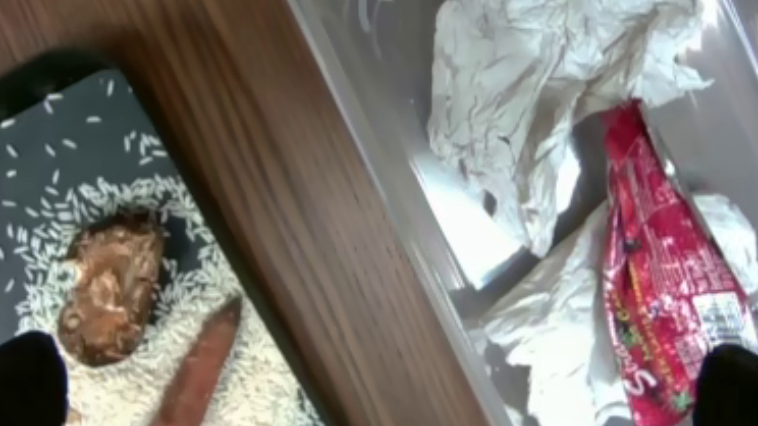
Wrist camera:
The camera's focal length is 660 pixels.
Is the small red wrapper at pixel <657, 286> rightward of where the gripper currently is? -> yes
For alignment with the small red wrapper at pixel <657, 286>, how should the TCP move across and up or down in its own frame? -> 11.3 cm right and 10.3 cm down
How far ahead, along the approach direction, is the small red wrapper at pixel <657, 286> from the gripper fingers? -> roughly 14.7 cm
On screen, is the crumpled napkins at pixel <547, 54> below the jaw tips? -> no
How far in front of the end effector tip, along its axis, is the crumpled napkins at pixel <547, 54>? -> roughly 19.9 cm
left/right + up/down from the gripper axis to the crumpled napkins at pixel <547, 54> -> 7.0 cm right and 2.1 cm down
